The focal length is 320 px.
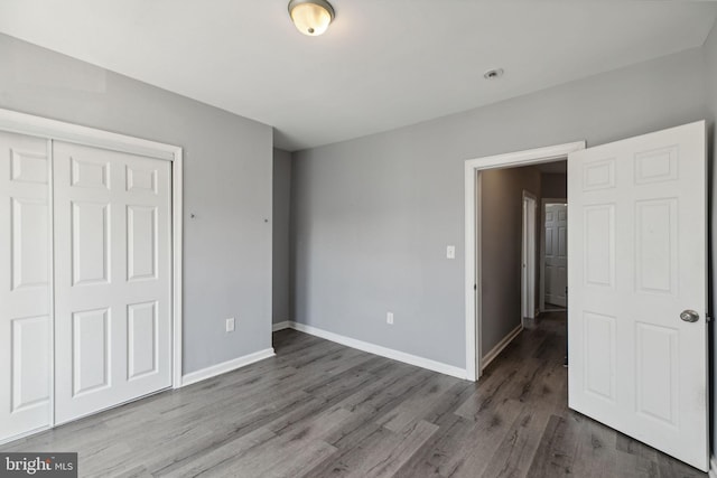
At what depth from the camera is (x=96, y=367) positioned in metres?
2.41

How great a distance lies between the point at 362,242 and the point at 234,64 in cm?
224

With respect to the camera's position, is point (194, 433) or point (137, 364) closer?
point (194, 433)

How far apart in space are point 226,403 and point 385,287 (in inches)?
75.3

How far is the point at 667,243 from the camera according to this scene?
197 cm

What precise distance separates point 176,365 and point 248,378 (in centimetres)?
63

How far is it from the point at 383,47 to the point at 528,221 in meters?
4.28

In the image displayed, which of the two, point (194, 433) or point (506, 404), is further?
point (506, 404)

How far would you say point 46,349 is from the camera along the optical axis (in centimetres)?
220

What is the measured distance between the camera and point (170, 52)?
2.15m

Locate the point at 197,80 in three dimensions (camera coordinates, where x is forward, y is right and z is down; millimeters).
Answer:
(2529, -1265, -1252)

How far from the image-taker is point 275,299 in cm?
455

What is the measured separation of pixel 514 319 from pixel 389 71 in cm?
376

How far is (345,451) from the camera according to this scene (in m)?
2.01

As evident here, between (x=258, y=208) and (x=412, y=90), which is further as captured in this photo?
(x=258, y=208)

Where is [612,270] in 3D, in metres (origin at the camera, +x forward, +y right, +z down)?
(2.23, 1.76, 0.22)

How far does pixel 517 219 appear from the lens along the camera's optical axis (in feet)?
15.0

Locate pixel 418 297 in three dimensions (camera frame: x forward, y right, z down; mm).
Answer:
(3398, 634, 616)

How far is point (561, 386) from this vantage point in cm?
289

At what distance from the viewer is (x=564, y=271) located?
20.3 feet

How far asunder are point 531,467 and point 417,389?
110cm

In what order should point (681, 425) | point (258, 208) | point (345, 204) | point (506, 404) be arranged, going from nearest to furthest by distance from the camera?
point (681, 425), point (506, 404), point (258, 208), point (345, 204)

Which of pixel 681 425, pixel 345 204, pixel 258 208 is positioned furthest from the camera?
pixel 345 204
